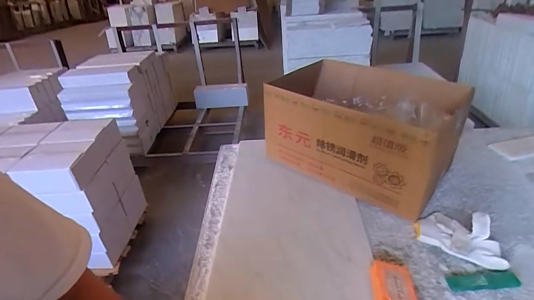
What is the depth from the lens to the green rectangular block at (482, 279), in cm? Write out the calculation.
Edge pixels: (447, 282), (518, 278)
True size across the line of sight ≈ 12.5 cm
Apparent size = sqrt((518 - 447)^2 + (282 - 278)^2) = 71 px
Focal length ≈ 310 px
Distance = focal length * true size / apparent size = 310 * 12.5 / 71 = 54.6 cm
